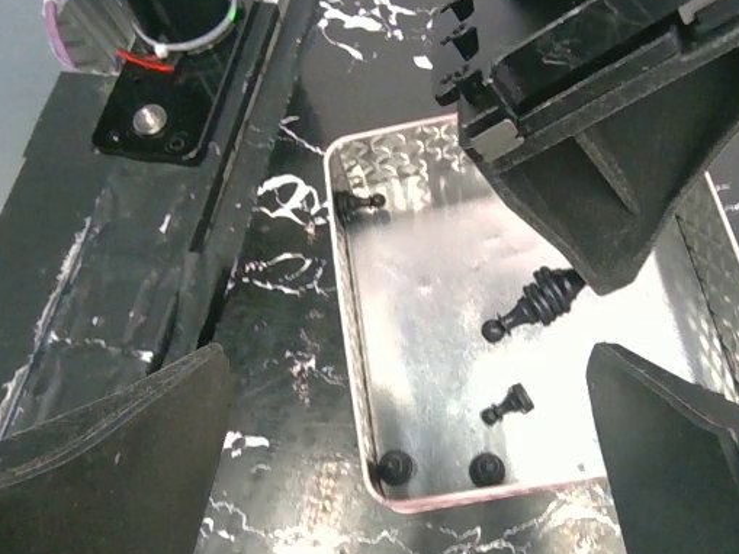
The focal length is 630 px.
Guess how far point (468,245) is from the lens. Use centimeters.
32
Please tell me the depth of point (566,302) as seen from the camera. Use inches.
8
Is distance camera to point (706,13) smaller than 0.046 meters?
No.
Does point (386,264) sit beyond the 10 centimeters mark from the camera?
Yes.
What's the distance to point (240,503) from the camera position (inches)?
12
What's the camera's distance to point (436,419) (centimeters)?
29
